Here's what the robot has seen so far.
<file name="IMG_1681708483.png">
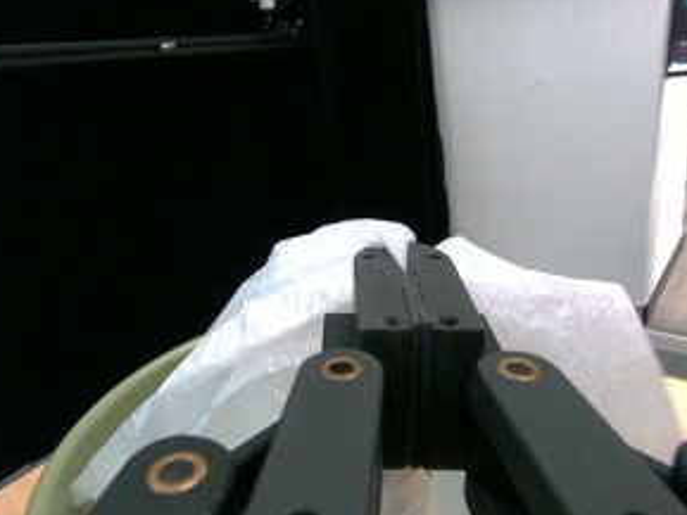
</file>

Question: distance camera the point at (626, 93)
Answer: 156 centimetres

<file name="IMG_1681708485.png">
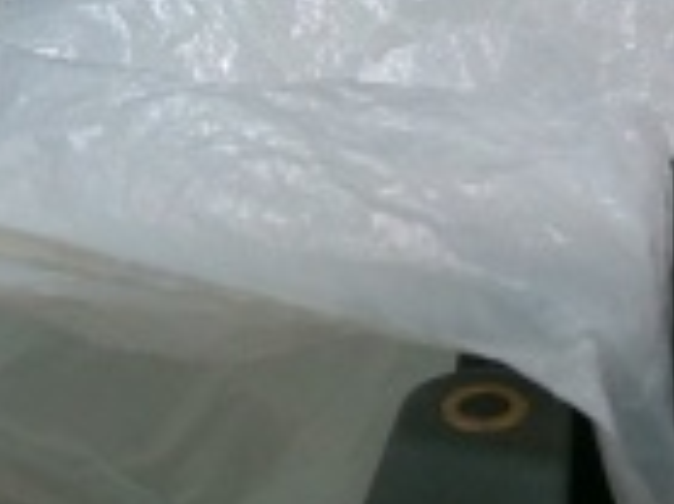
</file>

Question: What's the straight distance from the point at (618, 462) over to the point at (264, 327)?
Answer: 4 centimetres

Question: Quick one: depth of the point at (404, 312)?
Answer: 9 centimetres

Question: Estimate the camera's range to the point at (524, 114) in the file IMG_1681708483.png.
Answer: 175 centimetres

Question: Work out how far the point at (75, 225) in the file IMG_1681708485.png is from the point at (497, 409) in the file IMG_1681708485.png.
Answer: 5 centimetres

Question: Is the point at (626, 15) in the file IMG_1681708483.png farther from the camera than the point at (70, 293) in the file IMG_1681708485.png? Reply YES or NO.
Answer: YES

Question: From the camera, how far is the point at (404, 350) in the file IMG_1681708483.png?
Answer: 8 centimetres

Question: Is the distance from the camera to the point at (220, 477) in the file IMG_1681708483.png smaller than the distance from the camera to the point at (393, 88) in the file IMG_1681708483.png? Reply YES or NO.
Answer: YES

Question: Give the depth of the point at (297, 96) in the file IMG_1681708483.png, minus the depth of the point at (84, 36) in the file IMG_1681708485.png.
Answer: 145 centimetres

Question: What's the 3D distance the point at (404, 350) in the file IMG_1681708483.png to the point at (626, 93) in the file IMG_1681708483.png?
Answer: 179 centimetres

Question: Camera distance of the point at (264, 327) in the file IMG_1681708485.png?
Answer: 10 centimetres

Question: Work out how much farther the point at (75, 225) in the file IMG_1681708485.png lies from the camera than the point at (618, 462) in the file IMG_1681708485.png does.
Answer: 3 centimetres

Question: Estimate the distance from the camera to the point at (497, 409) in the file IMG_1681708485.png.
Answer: 7 centimetres

